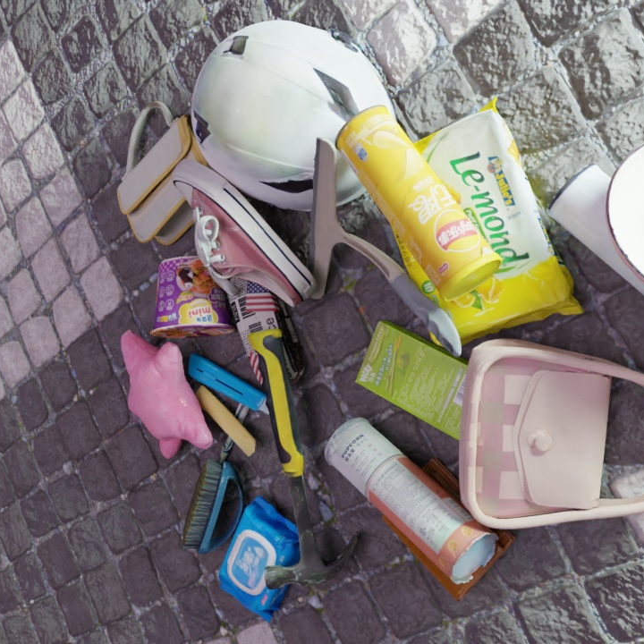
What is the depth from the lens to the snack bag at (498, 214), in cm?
89.4
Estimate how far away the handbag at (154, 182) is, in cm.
114.9
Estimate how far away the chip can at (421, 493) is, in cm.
93.1
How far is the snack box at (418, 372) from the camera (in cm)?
96.0
